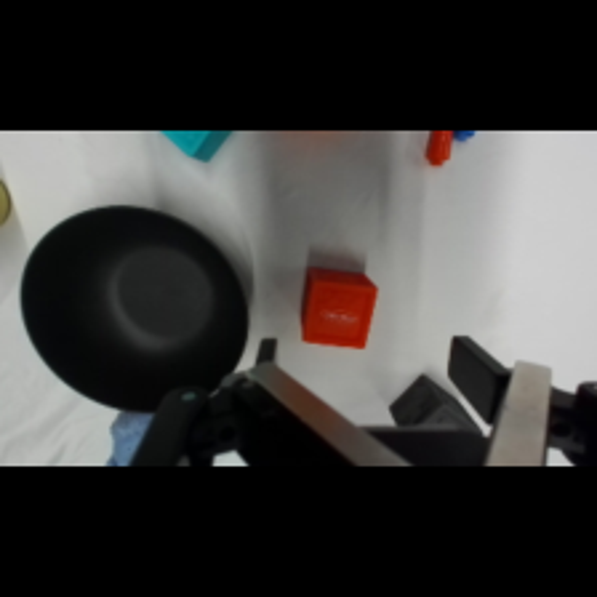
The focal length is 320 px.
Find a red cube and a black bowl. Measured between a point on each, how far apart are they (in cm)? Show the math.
Red cube: pixel (339, 307), depth ≈ 27.5 cm
Black bowl: pixel (129, 307), depth ≈ 31.4 cm
Gap across the image ≈ 20.0 cm
Depth gap = 31.4 − 27.5 = 3.9 cm
Straight-line distance = √(gap across the image² + depth gap²) = √(20.0² + 3.9²) = 20.4 cm
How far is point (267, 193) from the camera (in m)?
0.292
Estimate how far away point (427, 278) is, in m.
0.322
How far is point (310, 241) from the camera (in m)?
0.306
